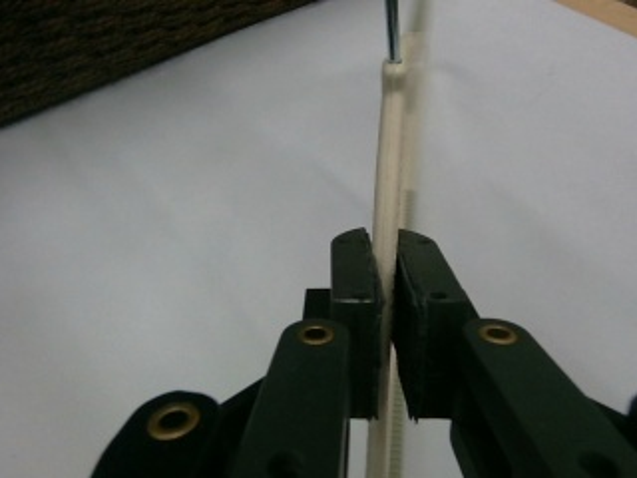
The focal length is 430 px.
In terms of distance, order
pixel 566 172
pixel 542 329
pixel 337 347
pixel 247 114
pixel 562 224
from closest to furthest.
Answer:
pixel 337 347, pixel 542 329, pixel 562 224, pixel 566 172, pixel 247 114

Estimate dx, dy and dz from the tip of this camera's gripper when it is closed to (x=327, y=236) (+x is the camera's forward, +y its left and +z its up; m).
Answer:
(0.119, 0.010, 0.008)

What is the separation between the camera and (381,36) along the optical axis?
34.0 centimetres

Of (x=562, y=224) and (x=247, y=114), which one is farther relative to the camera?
(x=247, y=114)

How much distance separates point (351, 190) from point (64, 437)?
176 millimetres

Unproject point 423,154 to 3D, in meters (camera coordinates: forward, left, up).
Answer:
(0.264, -0.065, 0.052)

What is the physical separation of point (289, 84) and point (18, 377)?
23.1 cm

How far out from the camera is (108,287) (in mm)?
217

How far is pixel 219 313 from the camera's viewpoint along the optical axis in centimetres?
20.7

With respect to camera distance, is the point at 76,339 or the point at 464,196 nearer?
the point at 76,339

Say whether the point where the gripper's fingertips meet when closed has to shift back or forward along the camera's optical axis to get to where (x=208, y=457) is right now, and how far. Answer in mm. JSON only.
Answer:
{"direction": "back", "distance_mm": 59}

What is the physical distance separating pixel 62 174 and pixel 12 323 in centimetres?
9.5

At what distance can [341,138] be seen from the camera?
0.27m

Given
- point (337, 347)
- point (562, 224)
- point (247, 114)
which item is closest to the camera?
point (337, 347)

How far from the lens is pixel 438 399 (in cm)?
7.7

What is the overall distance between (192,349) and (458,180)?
0.562ft

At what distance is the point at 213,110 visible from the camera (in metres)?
0.29

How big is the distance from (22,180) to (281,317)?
17.9 centimetres

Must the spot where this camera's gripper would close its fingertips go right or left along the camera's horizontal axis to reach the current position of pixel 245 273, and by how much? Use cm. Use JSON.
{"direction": "left", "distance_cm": 5.1}

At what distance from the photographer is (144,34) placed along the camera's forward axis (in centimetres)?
29.7

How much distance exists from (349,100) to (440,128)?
0.07 m

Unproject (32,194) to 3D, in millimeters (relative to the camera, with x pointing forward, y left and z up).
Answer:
(253, 162, 26)

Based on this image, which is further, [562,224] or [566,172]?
[566,172]

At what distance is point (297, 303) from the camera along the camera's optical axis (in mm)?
207

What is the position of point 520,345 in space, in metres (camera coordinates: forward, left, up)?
(0.065, -0.031, -0.016)

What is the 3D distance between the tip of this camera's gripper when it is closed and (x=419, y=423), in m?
0.10

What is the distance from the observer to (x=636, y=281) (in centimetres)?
20.9
